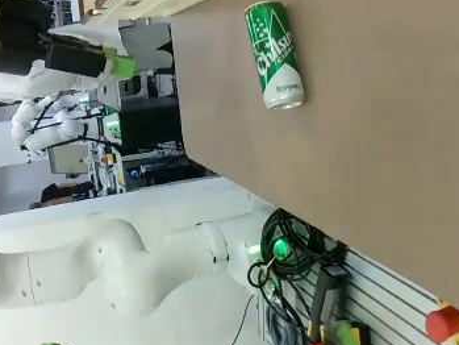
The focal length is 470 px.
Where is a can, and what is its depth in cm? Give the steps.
Pixel: (275, 53)
Edge pixels: (255, 59), (295, 50)
Size in the image = sqrt((295 - 255)^2 + (59 - 50)^2) = 41 px
Real size: about 5.1 cm
Depth = focal length * real size / size in the image = 470 * 5.1 / 41 = 58.5 cm
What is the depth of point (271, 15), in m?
0.54
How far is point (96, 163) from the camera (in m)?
3.53
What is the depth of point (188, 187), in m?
2.18
